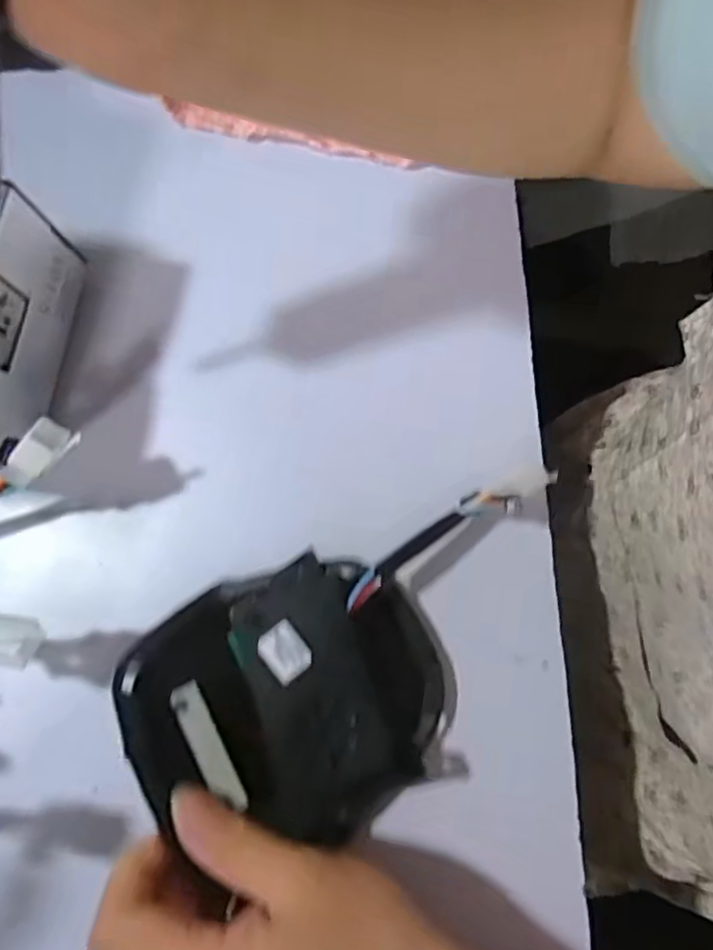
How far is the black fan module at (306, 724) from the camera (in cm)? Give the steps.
Edges: (122, 744), (554, 479)
Real size: about 22.7 cm
Size in pixels = sqrt((554 - 122)^2 + (744 - 479)^2) = 507 px
Focal length: about 690 px
Depth = focal length * real size / size in pixels = 690 * 22.7 / 507 = 30.9 cm
